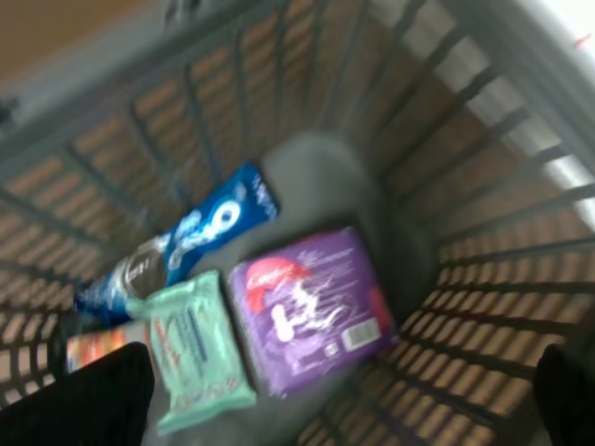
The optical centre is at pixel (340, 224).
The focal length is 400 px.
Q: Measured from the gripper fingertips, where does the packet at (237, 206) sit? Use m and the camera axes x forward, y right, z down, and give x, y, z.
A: (0.296, -0.100, -0.050)
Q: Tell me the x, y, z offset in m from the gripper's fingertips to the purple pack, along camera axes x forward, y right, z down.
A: (0.265, -0.028, 0.037)
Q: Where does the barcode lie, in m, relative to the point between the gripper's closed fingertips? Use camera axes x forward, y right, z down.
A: (0.274, 0.017, 0.069)
